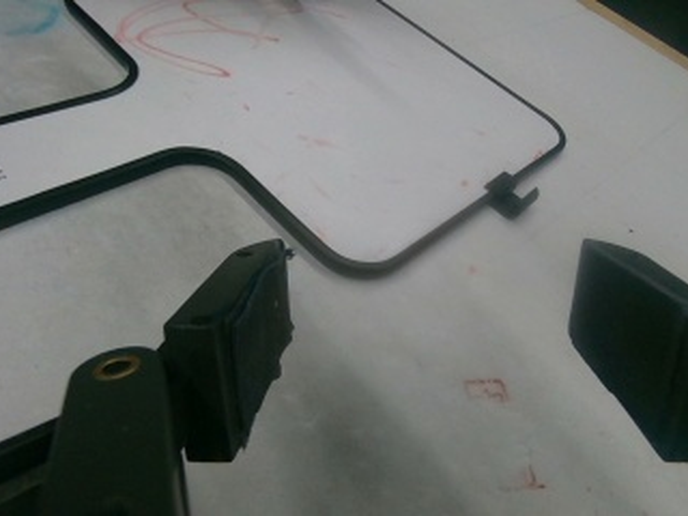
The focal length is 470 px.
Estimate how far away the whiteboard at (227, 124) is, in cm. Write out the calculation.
Real size: about 22.2 cm
Endpoints: (24, 112), (560, 146)
Apparent size = sqrt((560 - 24)^2 + (146 - 112)^2) = 537 px
Depth = focal length * real size / apparent size = 470 * 22.2 / 537 = 19.4 cm
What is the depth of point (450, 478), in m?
0.124
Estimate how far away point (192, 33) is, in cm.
21.2
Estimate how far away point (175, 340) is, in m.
0.068
